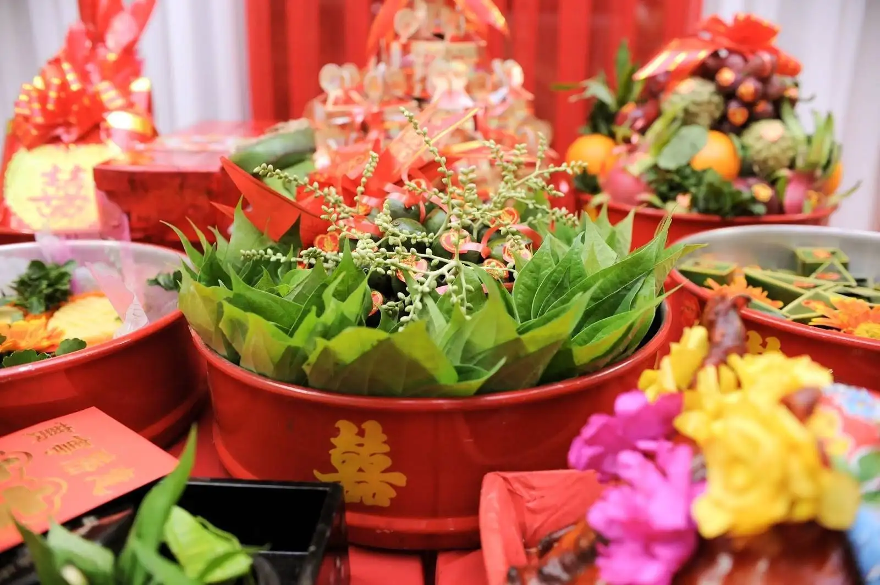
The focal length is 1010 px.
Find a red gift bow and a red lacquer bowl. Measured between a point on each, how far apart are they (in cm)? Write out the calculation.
Red gift bow: pixel (721, 39), depth ~ 129.5 cm
Red lacquer bowl: pixel (405, 444), depth ~ 70.7 cm
Difference in the image plane ~ 58.1 cm
Depth difference = 129.5 - 70.7 = 58.8 cm
Distance = sqrt(difference in the image plane**2 + depth difference**2) = sqrt(58.1**2 + 58.8**2) = 82.7 cm
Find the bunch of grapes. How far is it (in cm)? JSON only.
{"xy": [747, 87], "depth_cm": 124.1}
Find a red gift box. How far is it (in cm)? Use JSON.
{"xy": [175, 181], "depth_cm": 101.6}
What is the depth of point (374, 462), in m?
0.71
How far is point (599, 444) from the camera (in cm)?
59.7
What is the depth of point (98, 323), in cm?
91.8
